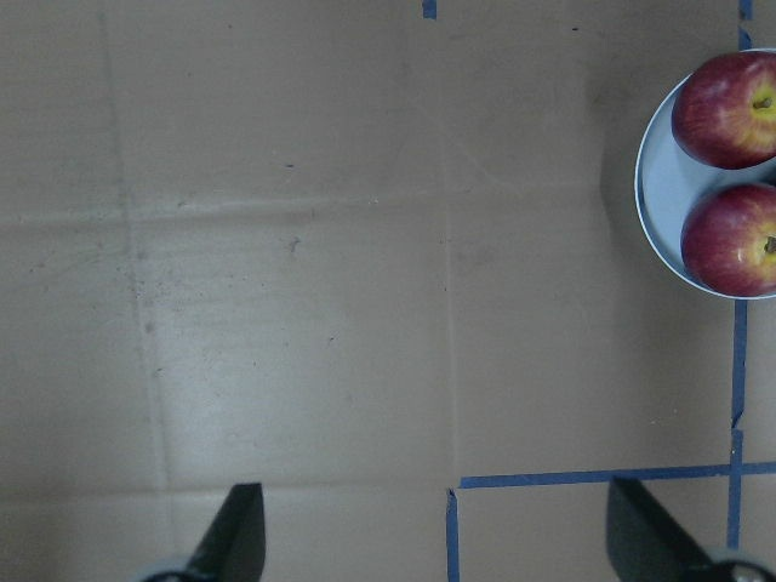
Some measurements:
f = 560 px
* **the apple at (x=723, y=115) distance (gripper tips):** 34 centimetres
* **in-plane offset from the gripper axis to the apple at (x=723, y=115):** right 20 centimetres, up 15 centimetres
